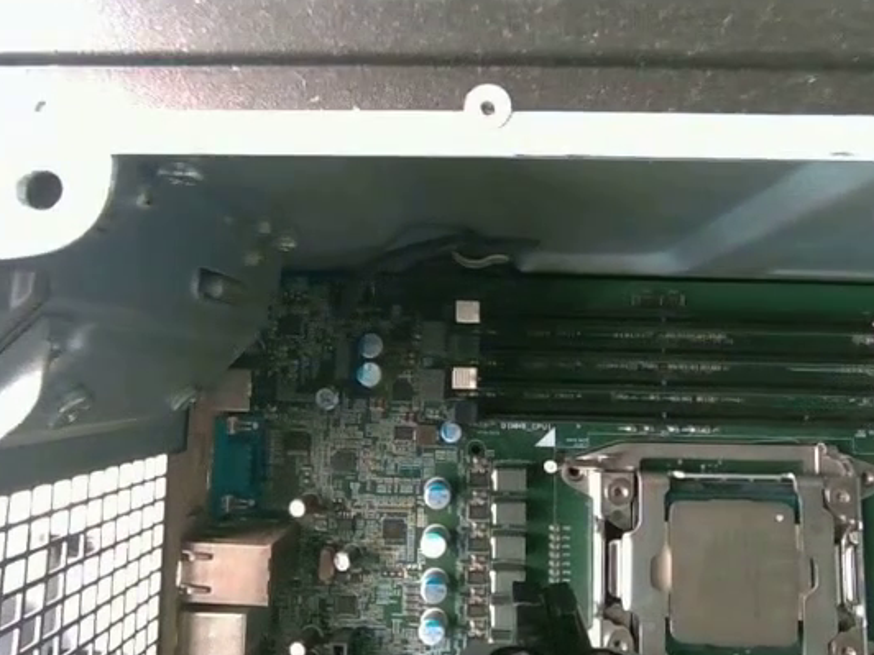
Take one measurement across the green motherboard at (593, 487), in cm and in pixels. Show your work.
True size ≈ 11.2 cm
Edges: (593, 636), (595, 279)
Apparent size = √((595 − 593)² + (636 − 279)²) = 357 px
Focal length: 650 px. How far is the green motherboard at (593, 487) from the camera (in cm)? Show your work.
Distance = focal length × true size ÷ apparent size = 650 × 11.2 ÷ 357 = 20.4 cm
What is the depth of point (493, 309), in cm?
21.6
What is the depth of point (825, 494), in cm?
20.1
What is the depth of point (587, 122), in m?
0.070
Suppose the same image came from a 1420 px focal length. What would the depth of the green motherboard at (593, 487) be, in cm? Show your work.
Distance = focal length × true size ÷ apparent size = 1420 × 11.2 ÷ 357 = 44.5 cm
